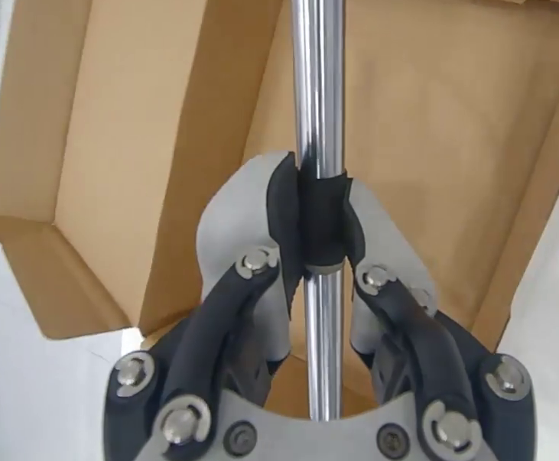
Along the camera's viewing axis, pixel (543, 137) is 20cm out.
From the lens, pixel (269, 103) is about 29cm away.
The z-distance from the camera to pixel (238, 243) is 10cm.
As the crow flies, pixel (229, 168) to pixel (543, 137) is 23cm.
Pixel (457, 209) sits 23cm from the camera.
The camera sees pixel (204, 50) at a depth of 24cm.
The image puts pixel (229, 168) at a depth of 31cm.
